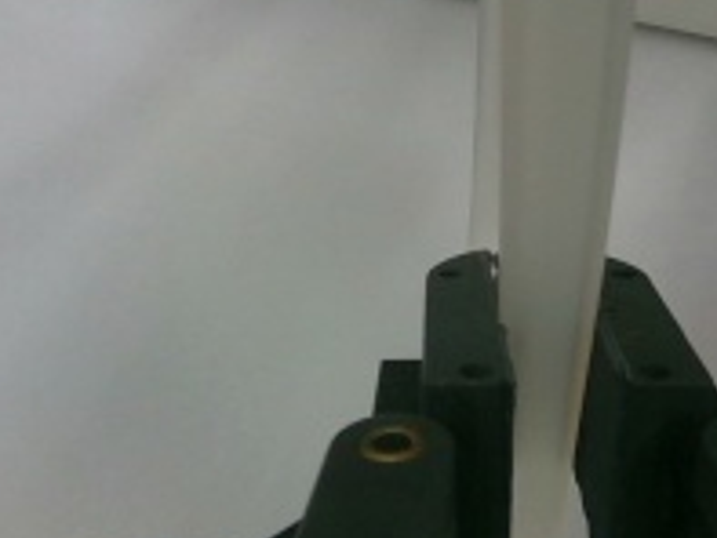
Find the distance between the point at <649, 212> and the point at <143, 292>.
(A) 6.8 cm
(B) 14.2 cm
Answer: (B) 14.2 cm
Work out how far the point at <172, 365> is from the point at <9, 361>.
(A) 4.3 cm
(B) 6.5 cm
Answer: (A) 4.3 cm
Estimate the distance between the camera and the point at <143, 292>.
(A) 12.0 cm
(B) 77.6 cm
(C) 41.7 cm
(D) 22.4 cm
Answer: (D) 22.4 cm
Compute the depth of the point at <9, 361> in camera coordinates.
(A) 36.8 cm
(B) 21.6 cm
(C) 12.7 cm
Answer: (B) 21.6 cm
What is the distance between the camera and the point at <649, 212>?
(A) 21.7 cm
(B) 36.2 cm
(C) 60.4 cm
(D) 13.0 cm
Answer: (A) 21.7 cm
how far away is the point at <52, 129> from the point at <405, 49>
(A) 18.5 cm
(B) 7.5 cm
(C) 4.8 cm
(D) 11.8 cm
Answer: (D) 11.8 cm
